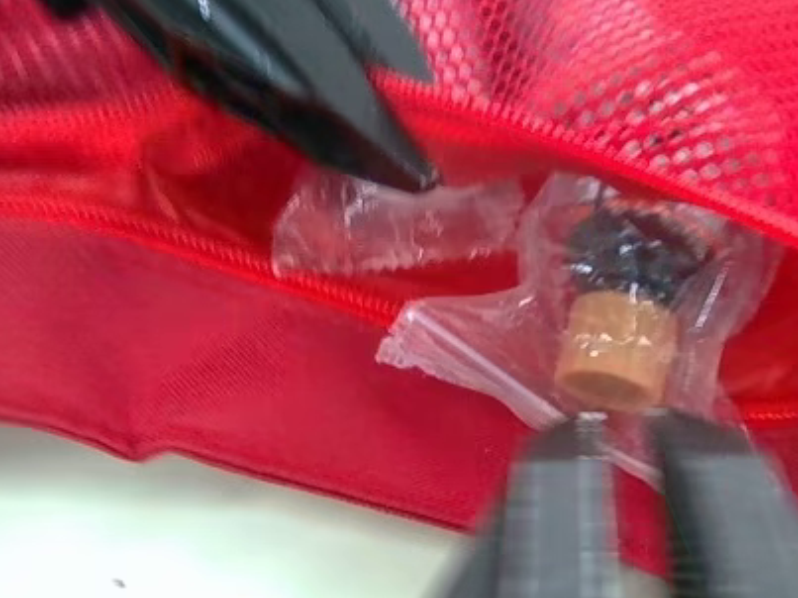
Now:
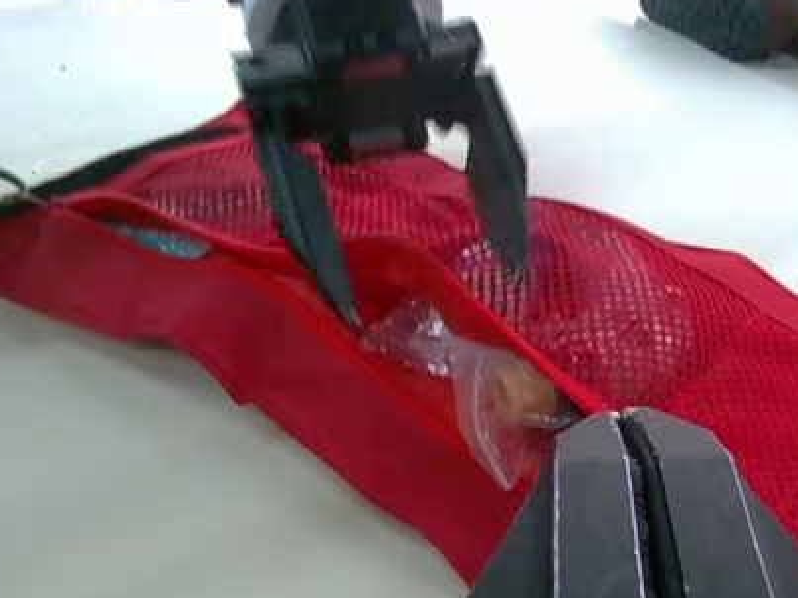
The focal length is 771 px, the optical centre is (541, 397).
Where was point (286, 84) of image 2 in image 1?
out of view
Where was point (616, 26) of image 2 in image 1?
out of view
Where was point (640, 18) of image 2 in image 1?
out of view
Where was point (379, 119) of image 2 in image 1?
out of view
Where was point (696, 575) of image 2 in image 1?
on the gripper
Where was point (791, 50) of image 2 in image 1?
out of view
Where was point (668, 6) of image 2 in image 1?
out of view
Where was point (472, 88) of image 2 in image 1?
out of view
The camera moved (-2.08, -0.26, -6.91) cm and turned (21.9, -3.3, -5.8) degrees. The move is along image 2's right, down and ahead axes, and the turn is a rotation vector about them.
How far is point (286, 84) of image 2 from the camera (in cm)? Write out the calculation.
In image 1: out of view, so can't triangulate
Estimated depth ≈ 23.4 cm
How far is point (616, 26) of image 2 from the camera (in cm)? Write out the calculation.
In image 1: out of view, so can't triangulate
Estimated depth ≈ 63.1 cm
